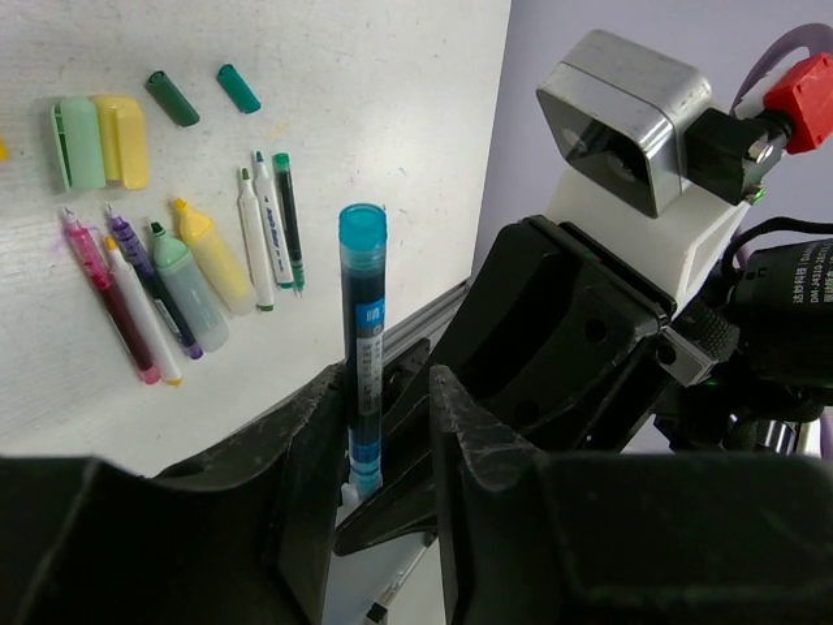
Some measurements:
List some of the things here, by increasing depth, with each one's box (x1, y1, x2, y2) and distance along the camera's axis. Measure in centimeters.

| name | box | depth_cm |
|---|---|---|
| teal pen cap | [338, 203, 388, 272] | 10.4 |
| green highlighter cap | [51, 96, 107, 190] | 23.2 |
| yellow highlighter cap | [92, 95, 150, 190] | 25.0 |
| pink pen | [64, 208, 160, 384] | 26.1 |
| dark green pen cap | [144, 70, 200, 128] | 27.3 |
| purple pen | [107, 206, 203, 359] | 28.6 |
| white marker | [105, 237, 182, 385] | 29.8 |
| green highlighter | [151, 223, 229, 352] | 30.7 |
| dark green pen cap | [216, 64, 262, 115] | 31.0 |
| yellow highlighter cap | [173, 198, 213, 245] | 31.3 |
| yellow highlighter | [173, 198, 256, 315] | 33.0 |
| white marker | [255, 151, 293, 289] | 36.2 |
| white marker | [238, 168, 275, 311] | 37.2 |
| dark green pen | [273, 152, 305, 294] | 37.3 |

